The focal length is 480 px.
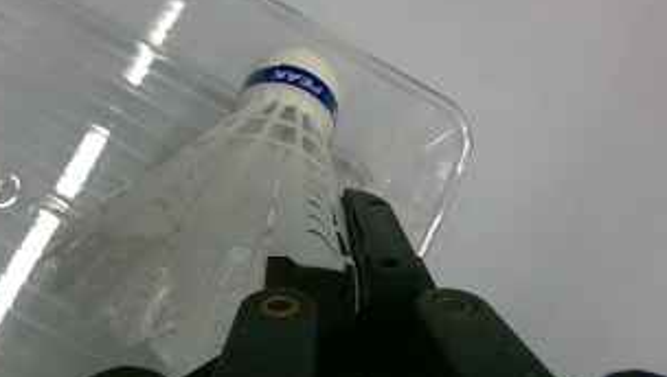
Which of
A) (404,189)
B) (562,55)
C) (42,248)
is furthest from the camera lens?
(562,55)

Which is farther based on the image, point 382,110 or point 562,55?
point 562,55

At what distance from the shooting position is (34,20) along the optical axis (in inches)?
7.05

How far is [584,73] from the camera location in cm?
22.4

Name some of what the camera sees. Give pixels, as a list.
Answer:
- white shuttlecock (233, 198)

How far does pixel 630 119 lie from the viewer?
0.226 m

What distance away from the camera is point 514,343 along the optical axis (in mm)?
68

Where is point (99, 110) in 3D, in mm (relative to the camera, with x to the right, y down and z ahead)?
(-91, -30, 180)

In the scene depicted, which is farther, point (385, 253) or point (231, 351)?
point (385, 253)

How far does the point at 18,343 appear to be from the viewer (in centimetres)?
16.2

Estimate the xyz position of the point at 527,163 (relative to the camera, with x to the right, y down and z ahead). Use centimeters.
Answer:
(8.3, -1.1, 21.3)

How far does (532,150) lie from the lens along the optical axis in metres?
0.214

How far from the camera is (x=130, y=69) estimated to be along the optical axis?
184 millimetres

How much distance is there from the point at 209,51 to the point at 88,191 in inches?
2.87

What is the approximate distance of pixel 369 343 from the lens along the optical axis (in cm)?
8.2

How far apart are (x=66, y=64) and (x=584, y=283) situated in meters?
0.231

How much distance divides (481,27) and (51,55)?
179 millimetres

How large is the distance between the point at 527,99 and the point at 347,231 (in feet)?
0.467
